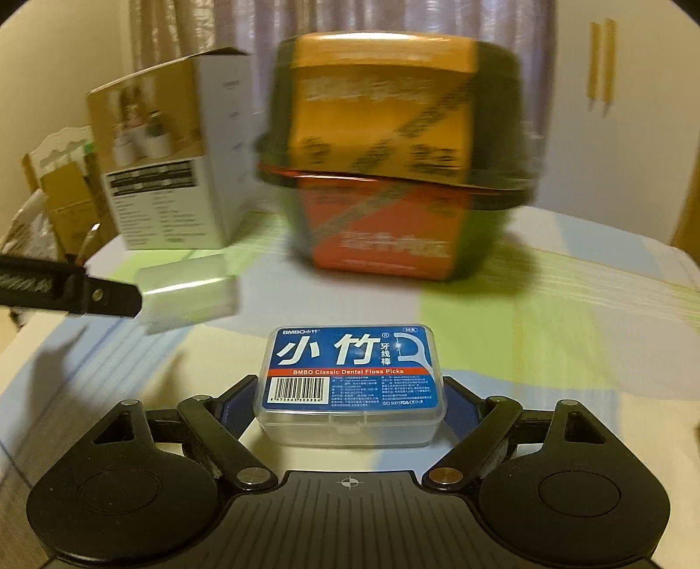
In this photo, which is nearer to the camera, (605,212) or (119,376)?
(119,376)

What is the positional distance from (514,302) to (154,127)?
32.0cm

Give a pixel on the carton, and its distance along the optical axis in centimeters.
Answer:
(175, 153), 22.4 centimeters

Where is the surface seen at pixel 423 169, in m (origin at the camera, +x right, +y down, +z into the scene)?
(0.040, -0.073, 0.165)

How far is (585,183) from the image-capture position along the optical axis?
25.20 inches

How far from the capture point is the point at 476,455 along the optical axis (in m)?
0.064

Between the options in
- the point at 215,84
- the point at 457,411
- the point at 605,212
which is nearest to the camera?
the point at 457,411

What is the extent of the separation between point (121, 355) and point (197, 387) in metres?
0.075

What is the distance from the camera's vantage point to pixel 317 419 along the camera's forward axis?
0.377 ft

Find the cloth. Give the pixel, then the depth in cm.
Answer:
[547, 328], 20.1 cm

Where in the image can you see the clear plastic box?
(350, 387)

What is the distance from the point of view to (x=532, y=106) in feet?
2.828

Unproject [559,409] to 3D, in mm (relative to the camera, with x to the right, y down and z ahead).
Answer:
(60, 30, 76)

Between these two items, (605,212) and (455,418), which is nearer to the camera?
(455,418)

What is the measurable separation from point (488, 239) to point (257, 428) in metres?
0.189

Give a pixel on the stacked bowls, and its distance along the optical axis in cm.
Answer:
[394,162], 16.7 cm

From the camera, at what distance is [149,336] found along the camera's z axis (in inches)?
7.96

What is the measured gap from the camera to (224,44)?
0.939 m

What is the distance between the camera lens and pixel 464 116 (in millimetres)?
146

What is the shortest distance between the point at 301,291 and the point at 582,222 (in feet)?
1.194

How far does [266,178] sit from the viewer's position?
201 mm
